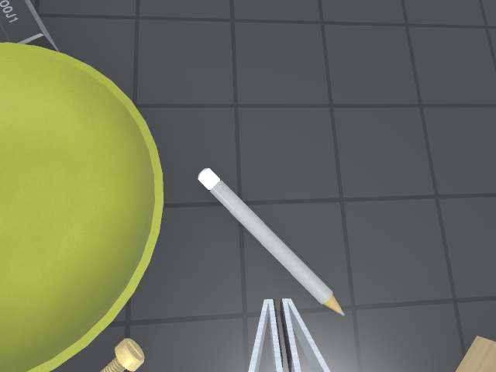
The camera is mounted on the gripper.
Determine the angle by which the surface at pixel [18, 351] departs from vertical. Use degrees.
38 deg.

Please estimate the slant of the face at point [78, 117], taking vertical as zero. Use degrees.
56 deg.

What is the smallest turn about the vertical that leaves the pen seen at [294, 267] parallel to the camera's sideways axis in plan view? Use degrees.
45 deg.

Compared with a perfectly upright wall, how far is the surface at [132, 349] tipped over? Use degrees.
0 deg.

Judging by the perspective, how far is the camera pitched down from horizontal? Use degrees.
77 deg.

